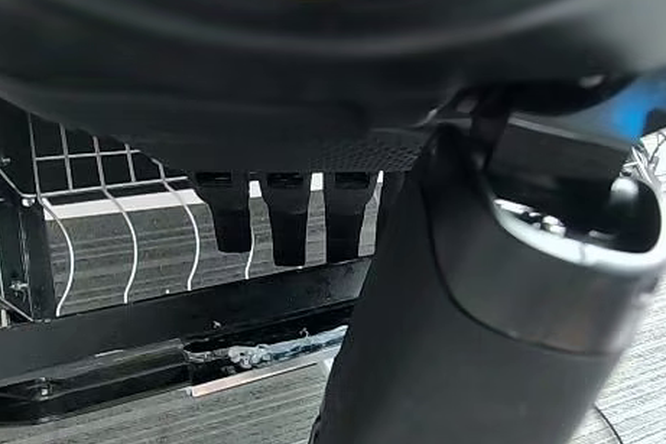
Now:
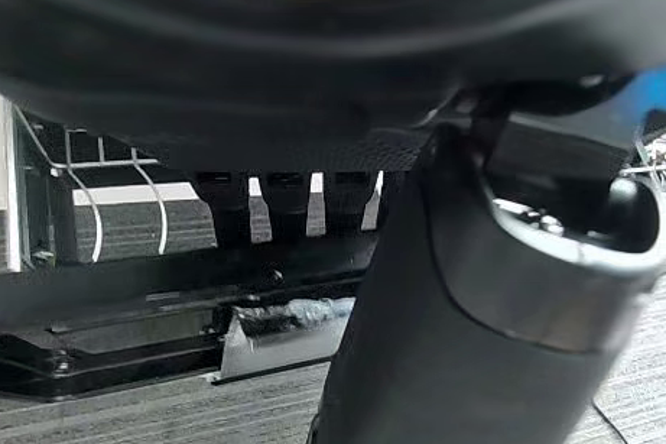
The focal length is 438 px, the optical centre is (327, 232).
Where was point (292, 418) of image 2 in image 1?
[283, 417]
